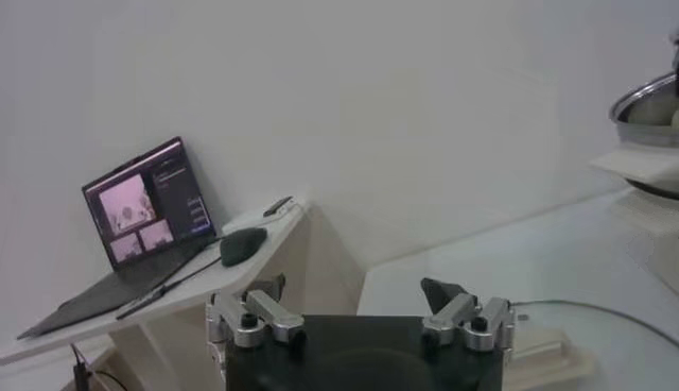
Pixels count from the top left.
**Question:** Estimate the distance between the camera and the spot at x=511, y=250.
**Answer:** Approx. 62.5 cm

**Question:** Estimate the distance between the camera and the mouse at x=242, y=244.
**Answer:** Approx. 56.9 cm

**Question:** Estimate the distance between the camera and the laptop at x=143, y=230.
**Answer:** Approx. 88.2 cm

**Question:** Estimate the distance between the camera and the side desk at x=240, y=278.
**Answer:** Approx. 49.6 cm

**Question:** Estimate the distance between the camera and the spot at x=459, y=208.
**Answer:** Approx. 72.9 cm

